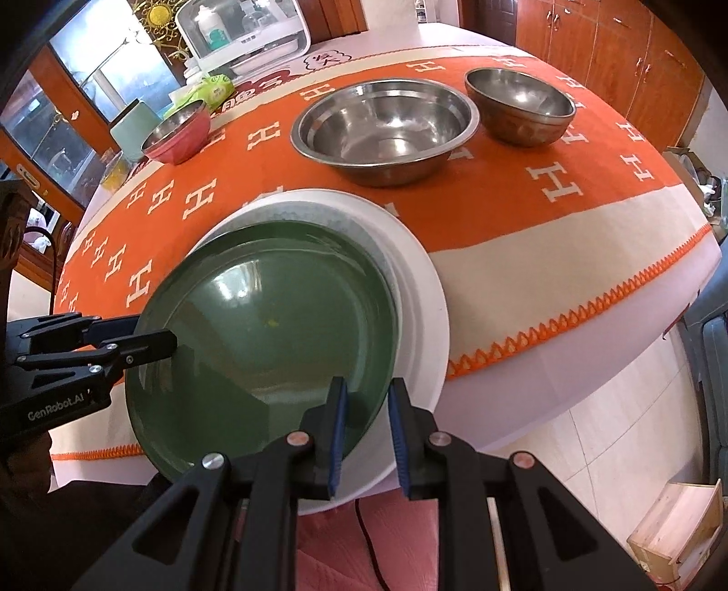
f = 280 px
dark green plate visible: Yes.
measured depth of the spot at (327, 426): 8cm.
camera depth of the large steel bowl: 23cm.
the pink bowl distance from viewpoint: 25cm.
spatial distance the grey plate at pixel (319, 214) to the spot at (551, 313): 17cm.
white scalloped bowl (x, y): Can't see any white scalloped bowl.
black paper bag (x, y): Not visible.
